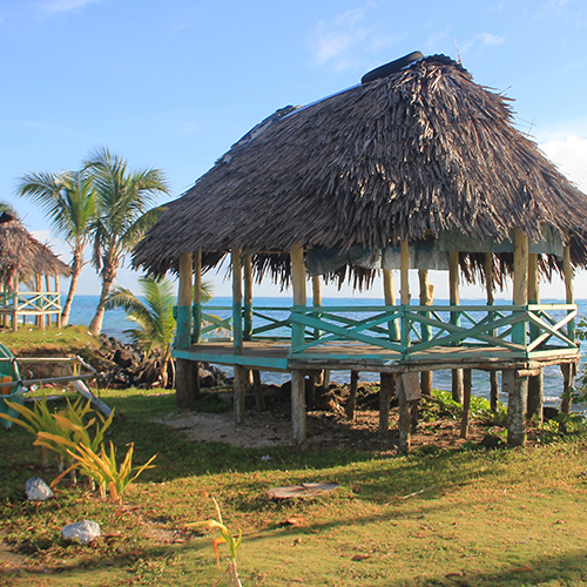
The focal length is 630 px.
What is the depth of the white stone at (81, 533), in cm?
487.9
